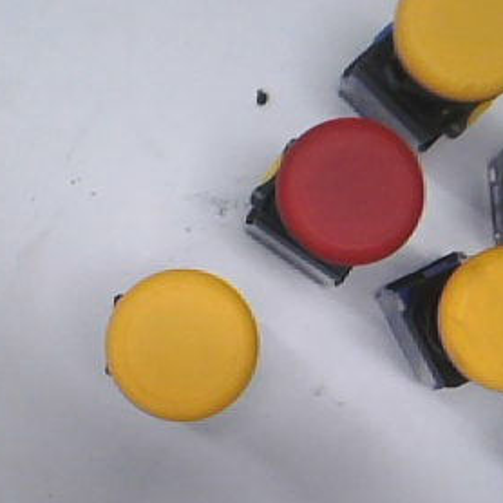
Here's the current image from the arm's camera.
[request] What width must the gripper clear to close on the red button at pixel (x=351, y=190)?
[reply] 37 millimetres
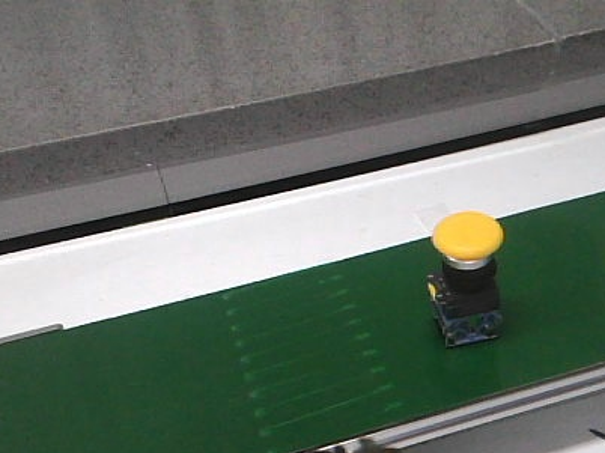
[request] What width must the gripper clear to close on the yellow button at pixel (x=471, y=234)?
[reply] 38 millimetres
